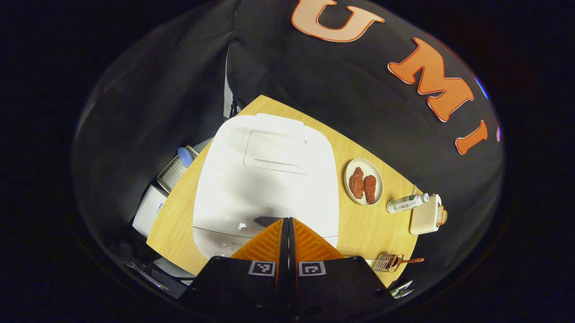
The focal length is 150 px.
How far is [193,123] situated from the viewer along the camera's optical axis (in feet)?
2.52

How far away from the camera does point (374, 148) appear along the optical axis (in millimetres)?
634

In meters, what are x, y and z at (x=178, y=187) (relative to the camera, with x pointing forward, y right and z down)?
(0.339, -0.334, 0.083)

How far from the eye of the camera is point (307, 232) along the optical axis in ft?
0.38

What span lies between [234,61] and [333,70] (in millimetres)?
545

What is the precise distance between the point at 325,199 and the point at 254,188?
0.12m

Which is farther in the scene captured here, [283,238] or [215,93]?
[215,93]

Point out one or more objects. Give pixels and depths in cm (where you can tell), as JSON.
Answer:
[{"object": "wire chopstick holder", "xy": [387, 263]}, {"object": "dark oblong button", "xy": [265, 221], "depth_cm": 18.2}, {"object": "wooden spoon", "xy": [413, 260]}, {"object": "plate", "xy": [376, 173], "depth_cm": 53.3}, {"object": "white toaster", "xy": [424, 216]}, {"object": "white rice cooker", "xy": [265, 188], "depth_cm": 21.3}]

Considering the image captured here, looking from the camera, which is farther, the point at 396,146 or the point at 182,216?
the point at 396,146

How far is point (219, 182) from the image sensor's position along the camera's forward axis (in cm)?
19.5

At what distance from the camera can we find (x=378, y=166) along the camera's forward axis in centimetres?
59.6

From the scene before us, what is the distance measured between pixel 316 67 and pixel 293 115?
265 mm

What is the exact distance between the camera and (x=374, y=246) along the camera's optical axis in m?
0.38

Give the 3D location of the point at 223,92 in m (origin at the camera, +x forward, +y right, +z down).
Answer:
(0.799, -0.441, -0.550)

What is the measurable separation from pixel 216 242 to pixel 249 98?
92.9 centimetres

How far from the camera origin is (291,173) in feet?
0.79

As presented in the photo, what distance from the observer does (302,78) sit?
0.53 meters
